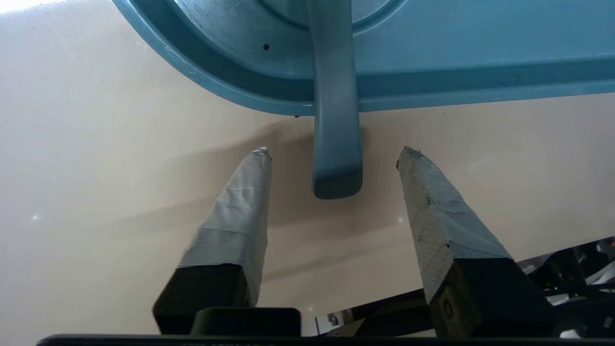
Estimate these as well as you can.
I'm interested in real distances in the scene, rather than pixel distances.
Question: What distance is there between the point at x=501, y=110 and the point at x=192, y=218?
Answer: I'd say 23.0 centimeters.

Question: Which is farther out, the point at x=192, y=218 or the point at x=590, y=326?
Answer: Looks like the point at x=590, y=326.

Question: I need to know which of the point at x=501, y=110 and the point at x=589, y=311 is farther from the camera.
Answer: The point at x=589, y=311 is further.

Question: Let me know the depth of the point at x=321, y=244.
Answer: The depth is 24.6 centimeters.

